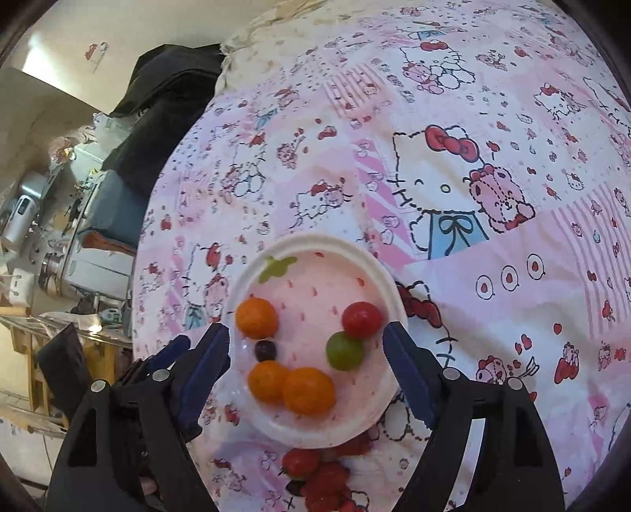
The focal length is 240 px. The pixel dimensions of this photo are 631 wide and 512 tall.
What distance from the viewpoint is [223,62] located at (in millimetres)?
801

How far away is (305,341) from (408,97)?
0.954 feet

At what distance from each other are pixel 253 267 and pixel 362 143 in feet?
0.60

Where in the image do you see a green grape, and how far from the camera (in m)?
[345, 350], 0.178 m

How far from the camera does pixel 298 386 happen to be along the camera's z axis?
0.18 meters

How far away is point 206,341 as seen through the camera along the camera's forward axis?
9.4 centimetres

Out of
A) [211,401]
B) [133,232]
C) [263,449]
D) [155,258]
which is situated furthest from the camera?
[133,232]

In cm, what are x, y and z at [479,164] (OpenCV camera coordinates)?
(14.6, -8.2, 15.5)

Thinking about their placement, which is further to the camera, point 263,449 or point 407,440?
point 263,449

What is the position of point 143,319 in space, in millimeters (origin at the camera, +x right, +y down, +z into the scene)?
(-290, 104, 357)

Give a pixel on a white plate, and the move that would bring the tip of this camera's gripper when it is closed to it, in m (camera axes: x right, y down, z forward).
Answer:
(389, 284), offset (0.060, -0.020, 0.042)

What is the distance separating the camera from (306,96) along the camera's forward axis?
32.9 centimetres

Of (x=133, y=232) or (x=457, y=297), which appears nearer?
(x=457, y=297)

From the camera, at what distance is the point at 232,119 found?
47.9cm

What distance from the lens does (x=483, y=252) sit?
142 mm

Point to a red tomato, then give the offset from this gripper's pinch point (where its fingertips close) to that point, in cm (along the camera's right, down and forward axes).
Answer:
(361,319), offset (4.0, 0.6, 4.4)

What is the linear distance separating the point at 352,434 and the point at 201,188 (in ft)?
1.40

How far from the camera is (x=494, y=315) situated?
0.415 ft

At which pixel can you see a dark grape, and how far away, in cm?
[265, 350], 23.2 cm

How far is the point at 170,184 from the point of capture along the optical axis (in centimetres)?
41.6
